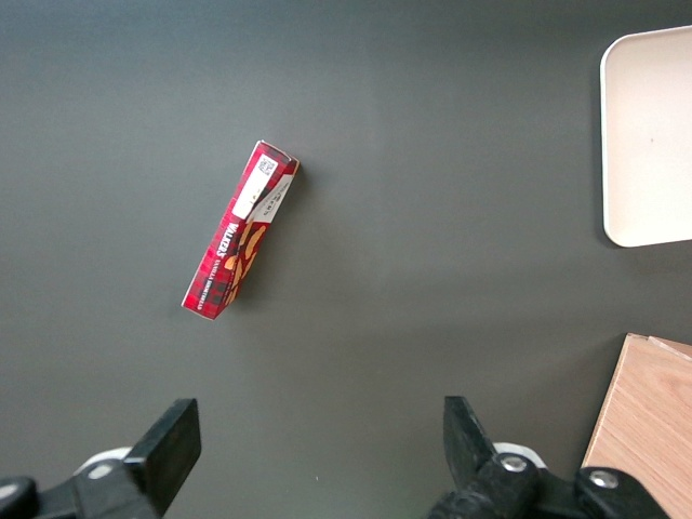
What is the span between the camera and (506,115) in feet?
1.770

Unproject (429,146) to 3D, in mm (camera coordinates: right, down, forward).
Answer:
(105, -155, 546)

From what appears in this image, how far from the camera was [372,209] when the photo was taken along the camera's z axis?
1.834 ft

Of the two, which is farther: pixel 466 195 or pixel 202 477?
pixel 202 477

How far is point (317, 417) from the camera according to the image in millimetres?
607

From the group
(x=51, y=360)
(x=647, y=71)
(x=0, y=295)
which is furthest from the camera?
(x=51, y=360)

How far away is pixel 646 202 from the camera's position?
0.557 metres

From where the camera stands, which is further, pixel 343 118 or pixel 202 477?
pixel 202 477

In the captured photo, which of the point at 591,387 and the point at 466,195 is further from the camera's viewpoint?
the point at 591,387

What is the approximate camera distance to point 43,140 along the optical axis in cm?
54.3

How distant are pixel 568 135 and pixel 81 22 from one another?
630 mm

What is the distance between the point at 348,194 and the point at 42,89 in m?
0.411

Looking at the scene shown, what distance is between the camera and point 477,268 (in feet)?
1.876

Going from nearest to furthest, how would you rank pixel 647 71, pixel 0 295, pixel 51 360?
1. pixel 0 295
2. pixel 647 71
3. pixel 51 360

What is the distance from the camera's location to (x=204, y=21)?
516 mm

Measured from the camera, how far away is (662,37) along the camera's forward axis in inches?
20.43

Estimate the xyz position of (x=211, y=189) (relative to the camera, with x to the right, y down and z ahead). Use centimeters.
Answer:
(-18.1, -9.9, 54.9)

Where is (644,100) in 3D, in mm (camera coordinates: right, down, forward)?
(380, -212, 535)

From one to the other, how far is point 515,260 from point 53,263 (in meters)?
0.629

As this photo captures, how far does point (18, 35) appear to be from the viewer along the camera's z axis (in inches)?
20.41

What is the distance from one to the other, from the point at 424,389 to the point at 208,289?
1.089ft

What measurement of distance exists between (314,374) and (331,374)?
0.025 m

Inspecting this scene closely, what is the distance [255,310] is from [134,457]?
0.485 meters
